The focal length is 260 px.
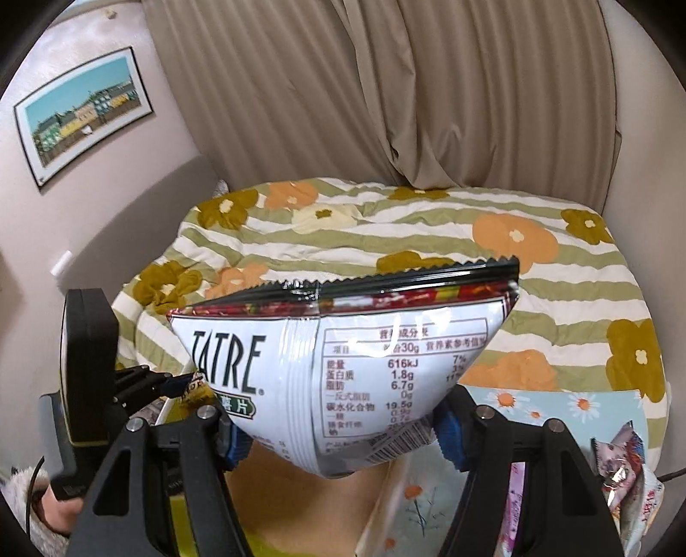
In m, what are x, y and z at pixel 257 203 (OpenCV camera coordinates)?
(-0.370, -0.374, 1.041)

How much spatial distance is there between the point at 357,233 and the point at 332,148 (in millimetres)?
541

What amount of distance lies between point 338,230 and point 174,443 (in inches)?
33.76

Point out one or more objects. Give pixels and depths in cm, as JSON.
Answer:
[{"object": "white chip bag", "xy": [339, 364], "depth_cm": 6.6}, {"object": "bed", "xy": [558, 274], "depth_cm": 55.2}]

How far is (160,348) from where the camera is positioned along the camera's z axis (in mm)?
666

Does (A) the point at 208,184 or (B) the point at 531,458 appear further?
(A) the point at 208,184

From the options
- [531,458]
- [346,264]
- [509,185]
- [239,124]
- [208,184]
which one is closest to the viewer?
[531,458]

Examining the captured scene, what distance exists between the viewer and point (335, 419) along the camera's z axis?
0.214 feet

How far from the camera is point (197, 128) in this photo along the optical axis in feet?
3.610

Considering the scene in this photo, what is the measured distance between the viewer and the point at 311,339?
7.0 centimetres

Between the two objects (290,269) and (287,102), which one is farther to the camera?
(287,102)

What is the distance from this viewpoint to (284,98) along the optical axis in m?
0.954

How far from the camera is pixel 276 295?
83mm

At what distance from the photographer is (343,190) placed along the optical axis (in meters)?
1.097

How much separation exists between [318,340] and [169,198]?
135.5 cm

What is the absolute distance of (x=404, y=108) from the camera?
0.818m

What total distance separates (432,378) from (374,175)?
120.7 centimetres

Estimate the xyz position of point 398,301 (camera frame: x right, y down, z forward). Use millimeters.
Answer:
(15, 3, 72)
